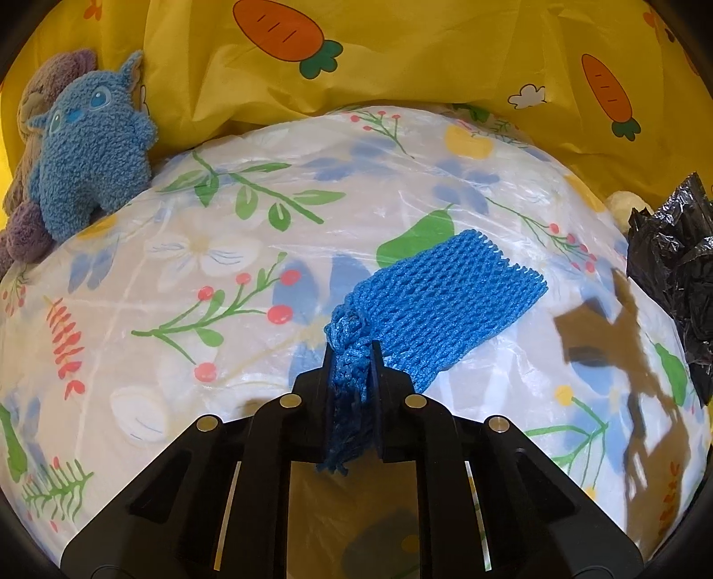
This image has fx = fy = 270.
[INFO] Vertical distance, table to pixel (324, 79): 7.4 centimetres
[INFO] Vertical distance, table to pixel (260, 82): 8.3 centimetres
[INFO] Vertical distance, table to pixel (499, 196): 0.0 centimetres
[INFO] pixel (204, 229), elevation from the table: 0.0 centimetres
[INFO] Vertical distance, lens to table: 12.4 centimetres
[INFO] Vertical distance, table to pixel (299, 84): 6.7 centimetres
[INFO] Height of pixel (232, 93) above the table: 7.9 centimetres
